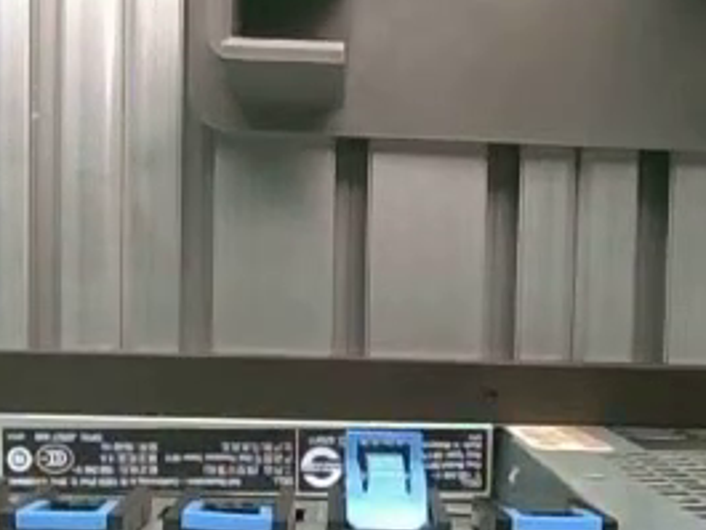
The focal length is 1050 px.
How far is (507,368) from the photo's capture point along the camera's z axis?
0.260 meters

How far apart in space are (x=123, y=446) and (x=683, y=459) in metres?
0.132

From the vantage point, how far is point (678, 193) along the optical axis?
0.913 ft

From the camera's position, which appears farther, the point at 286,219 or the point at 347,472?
the point at 286,219

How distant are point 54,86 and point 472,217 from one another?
0.370ft

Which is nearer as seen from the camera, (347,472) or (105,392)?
(347,472)

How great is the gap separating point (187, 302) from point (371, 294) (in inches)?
1.88

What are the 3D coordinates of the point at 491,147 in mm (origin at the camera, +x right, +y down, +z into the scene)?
(36, -30, 279)

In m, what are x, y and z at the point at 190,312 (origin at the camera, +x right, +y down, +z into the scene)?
(-0.042, 0.013, 0.274)

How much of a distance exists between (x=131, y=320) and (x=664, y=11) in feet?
0.521

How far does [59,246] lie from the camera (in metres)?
0.274

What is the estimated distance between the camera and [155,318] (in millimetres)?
273

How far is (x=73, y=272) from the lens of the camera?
0.897ft

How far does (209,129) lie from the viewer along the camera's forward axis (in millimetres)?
276

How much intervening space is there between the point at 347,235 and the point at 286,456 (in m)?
0.061

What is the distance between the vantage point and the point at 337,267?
0.276 m

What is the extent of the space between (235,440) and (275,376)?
0.061ft

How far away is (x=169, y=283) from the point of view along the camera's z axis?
0.898 feet

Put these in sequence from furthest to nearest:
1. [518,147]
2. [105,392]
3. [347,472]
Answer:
1. [518,147]
2. [105,392]
3. [347,472]

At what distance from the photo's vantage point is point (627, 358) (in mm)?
276

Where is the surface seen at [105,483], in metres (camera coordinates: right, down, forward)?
(-0.061, 0.054, 0.255)

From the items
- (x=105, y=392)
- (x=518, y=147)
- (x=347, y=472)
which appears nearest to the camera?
(x=347, y=472)
